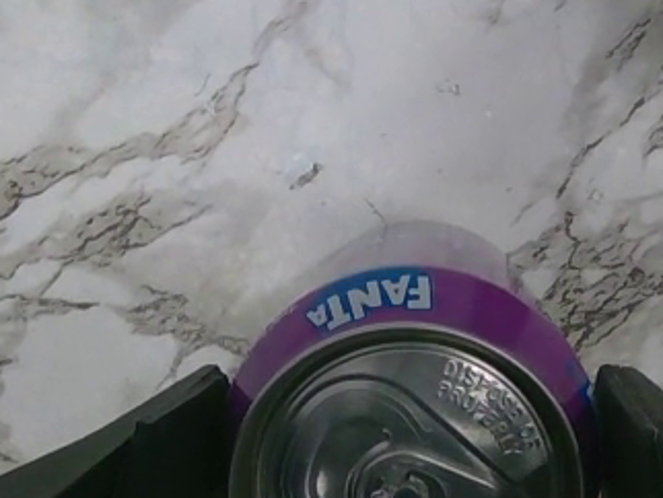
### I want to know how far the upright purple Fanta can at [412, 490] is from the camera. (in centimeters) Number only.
11.9

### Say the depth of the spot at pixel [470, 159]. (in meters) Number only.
0.225

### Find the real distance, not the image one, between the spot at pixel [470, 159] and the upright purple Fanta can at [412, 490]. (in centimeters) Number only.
12.5

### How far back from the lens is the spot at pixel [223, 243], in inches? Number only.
9.3

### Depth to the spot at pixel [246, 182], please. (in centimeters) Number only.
23.3

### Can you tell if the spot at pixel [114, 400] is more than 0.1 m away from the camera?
yes

